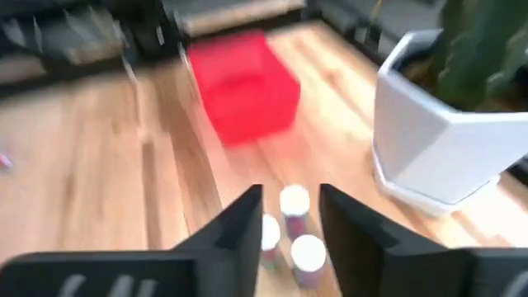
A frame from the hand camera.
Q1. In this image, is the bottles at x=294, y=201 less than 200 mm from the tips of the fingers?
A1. Yes.

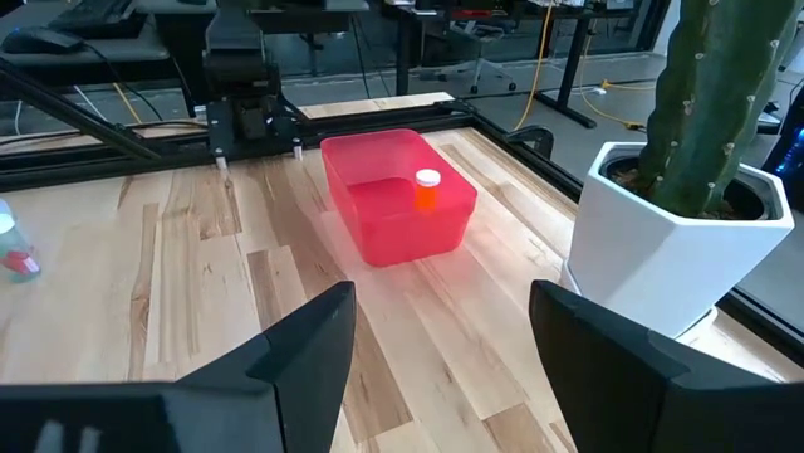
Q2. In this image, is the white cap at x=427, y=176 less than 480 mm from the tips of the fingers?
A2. Yes.

